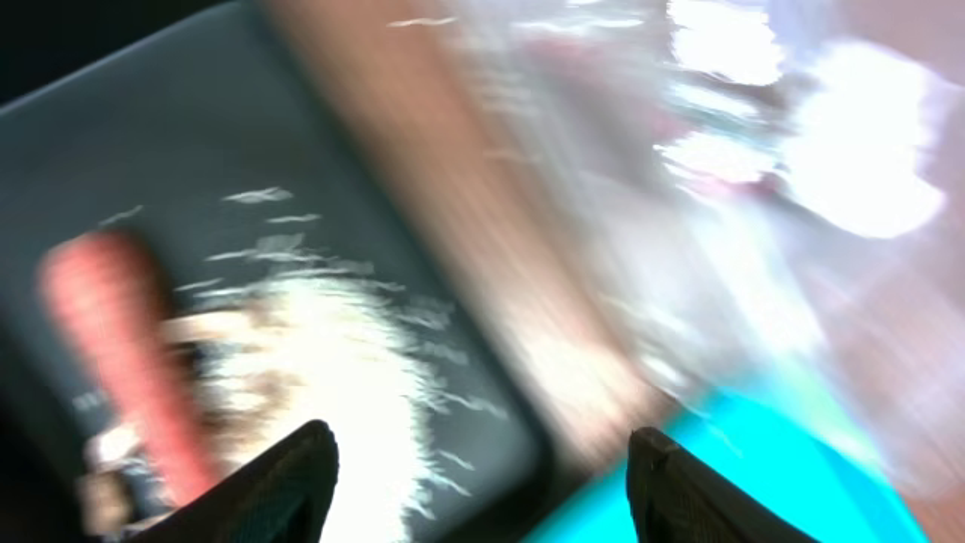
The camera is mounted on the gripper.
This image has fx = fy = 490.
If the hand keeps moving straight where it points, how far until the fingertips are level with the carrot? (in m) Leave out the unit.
0.105
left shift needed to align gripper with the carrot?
Yes.
